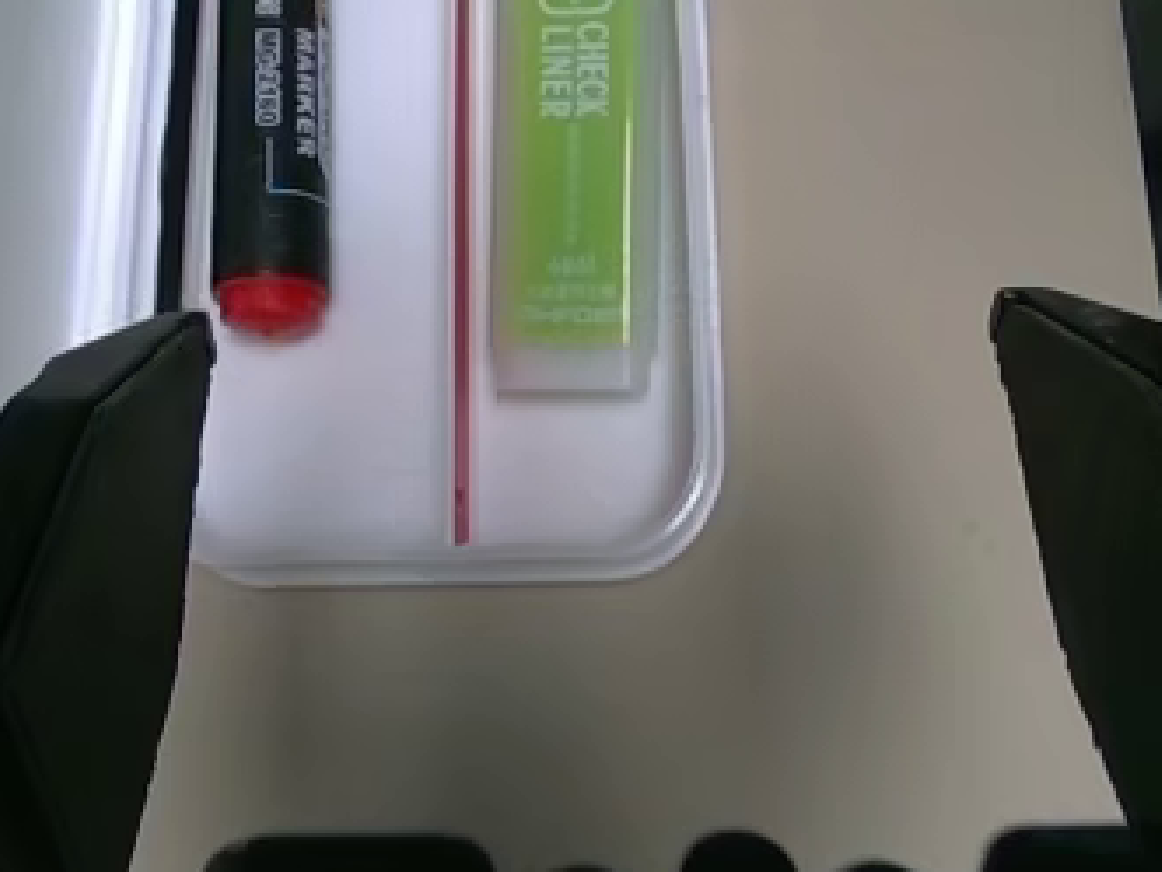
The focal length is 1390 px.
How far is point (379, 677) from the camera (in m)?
0.203
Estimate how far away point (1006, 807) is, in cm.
18.3
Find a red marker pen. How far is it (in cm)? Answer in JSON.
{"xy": [271, 134], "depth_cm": 21.8}
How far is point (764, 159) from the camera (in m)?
0.218
